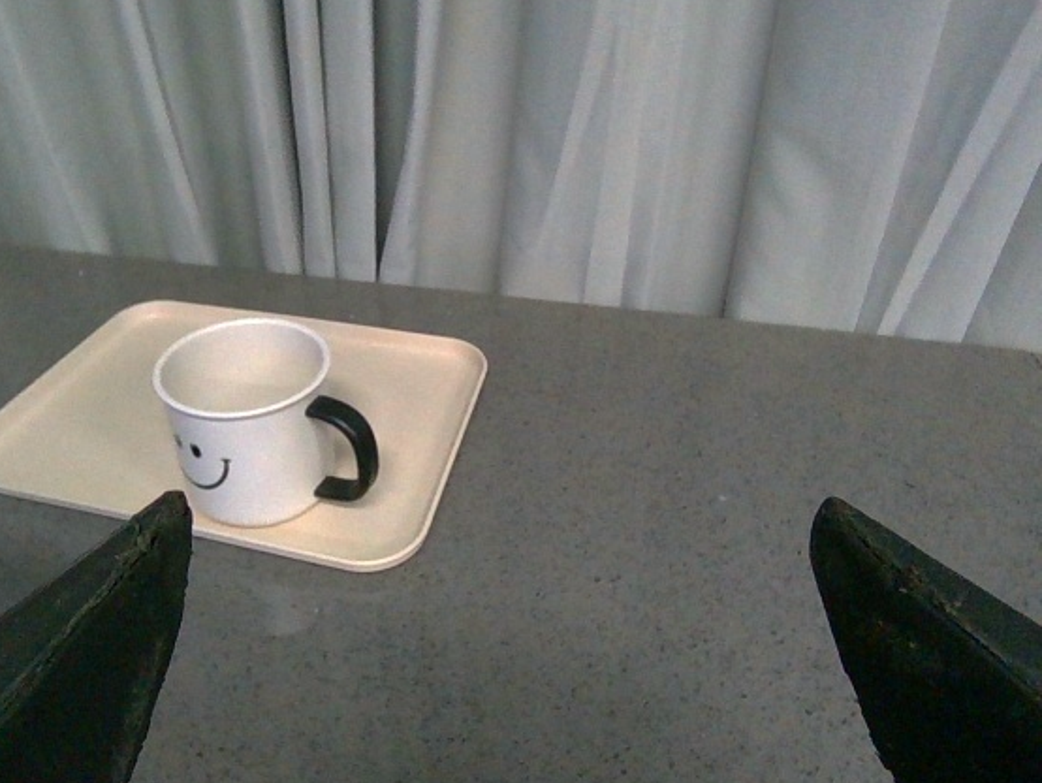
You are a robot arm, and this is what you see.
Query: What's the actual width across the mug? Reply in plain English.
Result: Something like 8.9 centimetres.
